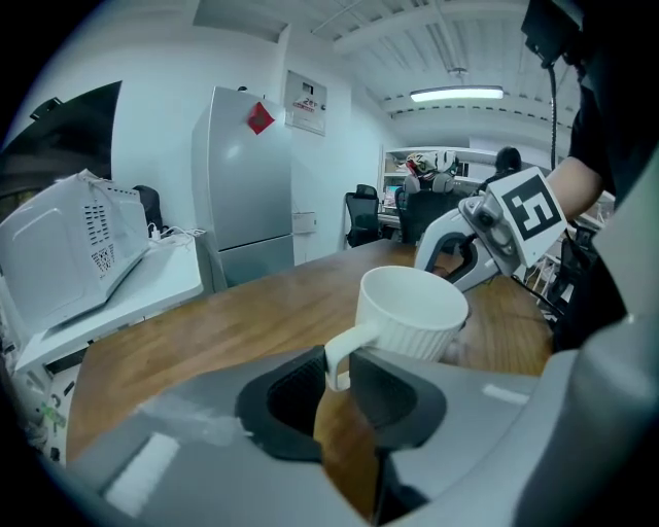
How far is the spot at (258, 277) away from the grey fridge at (248, 180)? 58.2cm
How far is the spot at (254, 308) away from the spot at (404, 166)? 301.2cm
How far is the spot at (407, 241) away from the spot at (371, 164)? 159.3cm
